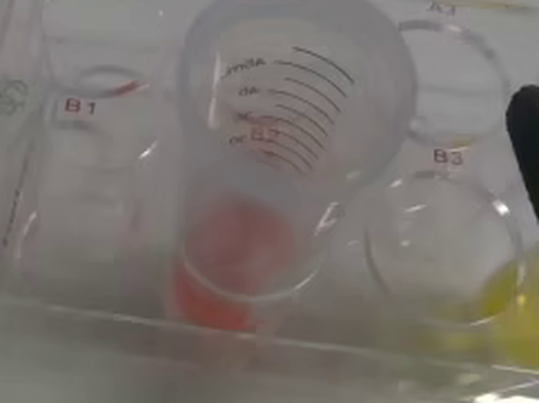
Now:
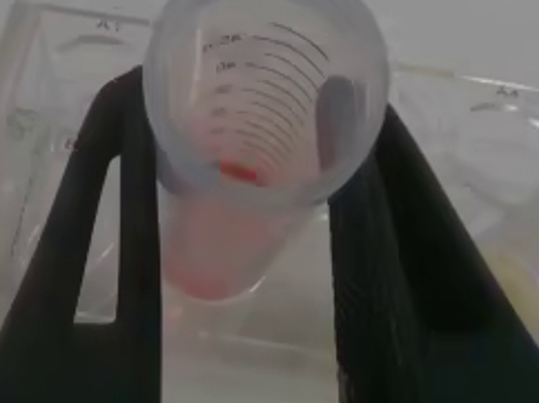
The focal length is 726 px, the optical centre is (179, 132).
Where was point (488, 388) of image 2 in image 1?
on the gripper
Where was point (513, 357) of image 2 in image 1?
on the gripper
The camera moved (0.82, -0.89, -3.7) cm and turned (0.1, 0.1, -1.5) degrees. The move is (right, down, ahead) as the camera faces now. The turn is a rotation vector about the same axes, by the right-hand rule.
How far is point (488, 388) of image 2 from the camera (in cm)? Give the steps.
Match in image 1: it moves with the camera, so can't triangulate
Depth: about 7.5 cm
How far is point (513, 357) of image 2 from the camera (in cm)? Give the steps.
Match in image 1: it moves with the camera, so can't triangulate
Depth: about 7.8 cm
